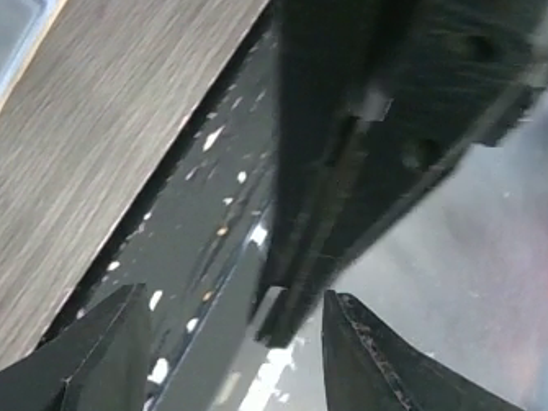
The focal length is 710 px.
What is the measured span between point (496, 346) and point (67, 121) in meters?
0.41

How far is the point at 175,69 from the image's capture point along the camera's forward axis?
364mm

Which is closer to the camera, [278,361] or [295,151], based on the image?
[295,151]

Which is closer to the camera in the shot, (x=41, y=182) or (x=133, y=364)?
(x=133, y=364)

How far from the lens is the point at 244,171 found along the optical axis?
394 mm

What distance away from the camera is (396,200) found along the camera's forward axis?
16.1 centimetres

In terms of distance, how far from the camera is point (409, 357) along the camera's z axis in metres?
0.10

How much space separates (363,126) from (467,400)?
0.08 metres

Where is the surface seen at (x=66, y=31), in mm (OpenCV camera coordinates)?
(-96, -79, 320)

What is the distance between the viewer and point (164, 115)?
0.36 meters

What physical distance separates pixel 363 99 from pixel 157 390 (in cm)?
23.7

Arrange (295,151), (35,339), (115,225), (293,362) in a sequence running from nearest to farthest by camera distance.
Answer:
(295,151) < (35,339) < (115,225) < (293,362)

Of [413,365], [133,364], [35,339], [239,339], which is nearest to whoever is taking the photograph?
[413,365]

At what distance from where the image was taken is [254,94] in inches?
15.85

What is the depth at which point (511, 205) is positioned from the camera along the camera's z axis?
0.61 metres

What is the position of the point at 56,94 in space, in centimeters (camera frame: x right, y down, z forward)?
(-9.8, -5.0, 31.5)

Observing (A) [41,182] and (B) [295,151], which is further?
(A) [41,182]

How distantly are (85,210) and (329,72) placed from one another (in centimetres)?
20.3

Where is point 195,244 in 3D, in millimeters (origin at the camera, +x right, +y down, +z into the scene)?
(-41, 21, 367)

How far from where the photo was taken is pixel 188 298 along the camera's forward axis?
0.36 m

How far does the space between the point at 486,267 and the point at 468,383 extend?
1.655 feet

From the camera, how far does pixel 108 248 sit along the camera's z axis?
0.33m
